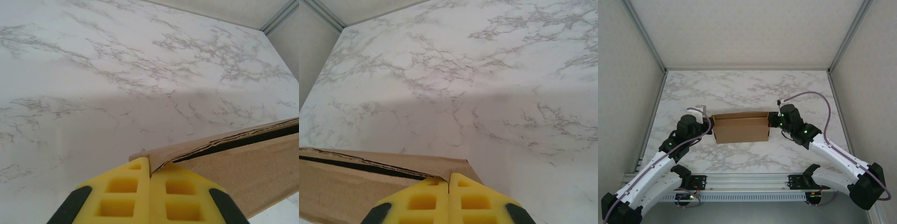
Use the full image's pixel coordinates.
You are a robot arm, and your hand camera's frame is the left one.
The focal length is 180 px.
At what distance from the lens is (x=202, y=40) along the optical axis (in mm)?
528

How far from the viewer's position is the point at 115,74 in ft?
1.14

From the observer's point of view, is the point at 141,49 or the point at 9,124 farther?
the point at 141,49

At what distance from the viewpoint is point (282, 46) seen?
2.420 ft

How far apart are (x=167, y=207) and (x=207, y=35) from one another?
59.2cm

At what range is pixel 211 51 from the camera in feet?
1.70

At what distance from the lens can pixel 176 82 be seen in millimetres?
402

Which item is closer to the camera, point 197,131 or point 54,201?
point 54,201

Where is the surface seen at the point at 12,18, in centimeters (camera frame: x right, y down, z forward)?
(-24.4, -16.6, 32.4)

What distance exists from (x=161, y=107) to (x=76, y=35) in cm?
22.1

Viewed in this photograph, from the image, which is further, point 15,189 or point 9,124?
point 9,124

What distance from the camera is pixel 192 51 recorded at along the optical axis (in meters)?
0.48

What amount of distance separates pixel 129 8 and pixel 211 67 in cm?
26.5

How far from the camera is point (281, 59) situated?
0.68 meters

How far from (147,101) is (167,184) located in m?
0.28

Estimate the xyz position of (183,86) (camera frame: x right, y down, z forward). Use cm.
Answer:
(7.7, -5.6, 40.5)

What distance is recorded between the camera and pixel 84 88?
0.31m
